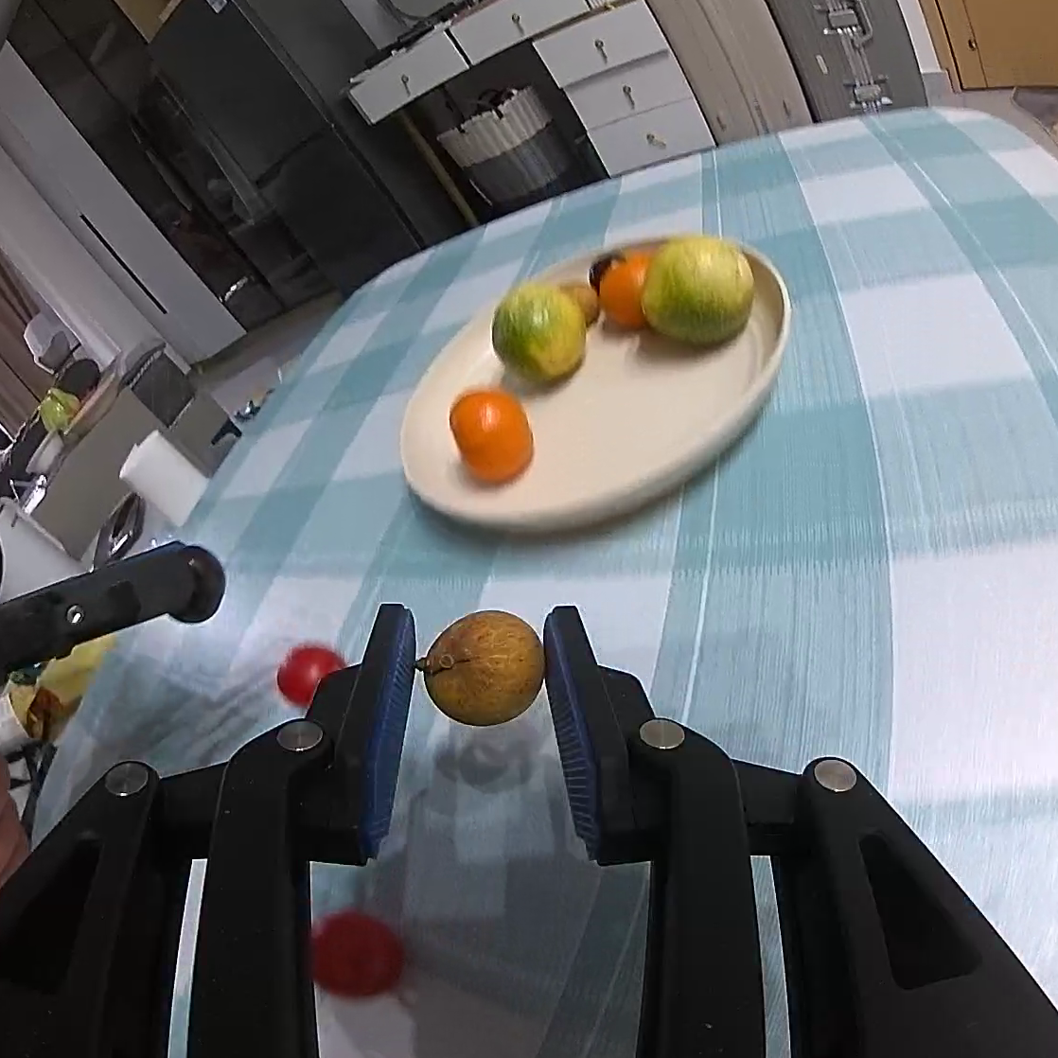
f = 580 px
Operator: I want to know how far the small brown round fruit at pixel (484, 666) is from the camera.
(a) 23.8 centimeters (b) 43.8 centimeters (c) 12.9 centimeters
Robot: (c)
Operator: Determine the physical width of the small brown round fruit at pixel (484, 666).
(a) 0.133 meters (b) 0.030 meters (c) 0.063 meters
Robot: (b)
